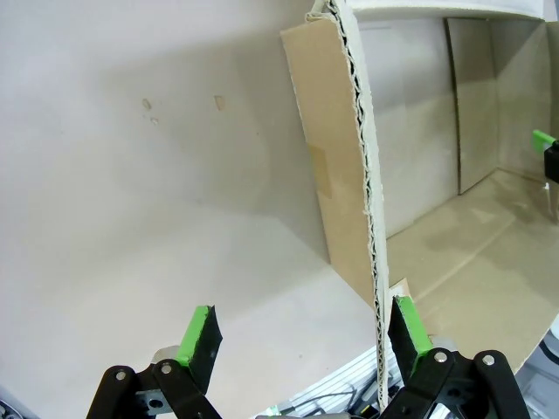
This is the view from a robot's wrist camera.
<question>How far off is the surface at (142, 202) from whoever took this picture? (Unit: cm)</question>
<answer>About 24 cm.</answer>
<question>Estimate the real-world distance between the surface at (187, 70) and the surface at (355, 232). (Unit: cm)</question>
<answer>About 19 cm.</answer>
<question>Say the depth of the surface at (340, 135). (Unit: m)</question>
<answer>About 0.22 m.</answer>
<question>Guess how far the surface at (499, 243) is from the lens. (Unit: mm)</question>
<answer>About 298 mm.</answer>
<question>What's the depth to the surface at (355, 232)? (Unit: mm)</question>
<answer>About 261 mm.</answer>
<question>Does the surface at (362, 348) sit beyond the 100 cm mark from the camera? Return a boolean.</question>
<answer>False</answer>
